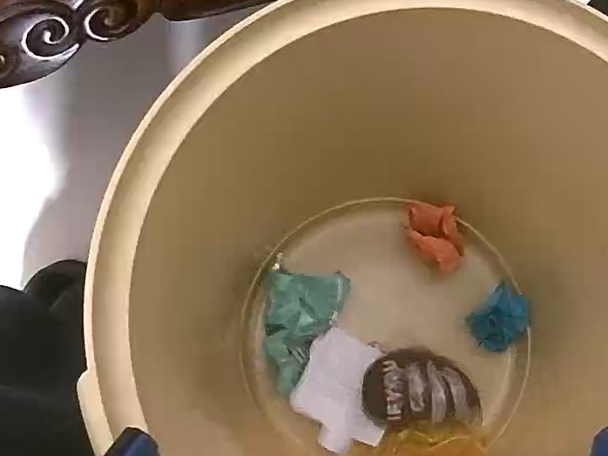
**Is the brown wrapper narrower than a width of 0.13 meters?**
yes

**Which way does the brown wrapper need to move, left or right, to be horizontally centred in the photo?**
left

